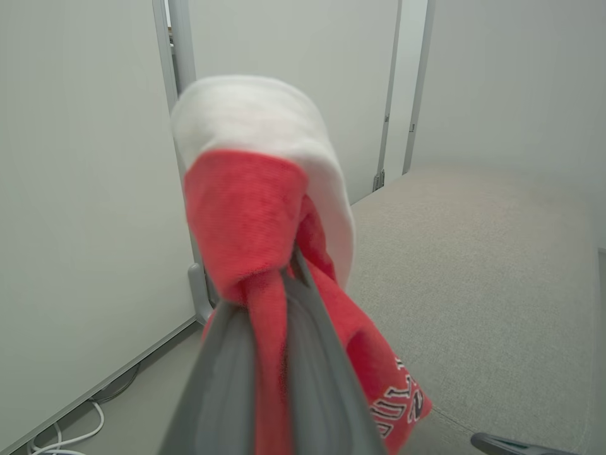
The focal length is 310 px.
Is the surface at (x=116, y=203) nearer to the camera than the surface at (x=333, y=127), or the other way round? The surface at (x=116, y=203).
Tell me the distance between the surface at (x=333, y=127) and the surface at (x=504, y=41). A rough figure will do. About 672 mm.
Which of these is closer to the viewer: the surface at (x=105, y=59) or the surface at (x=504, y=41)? The surface at (x=105, y=59).
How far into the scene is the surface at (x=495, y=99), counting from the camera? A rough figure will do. About 1186 mm.
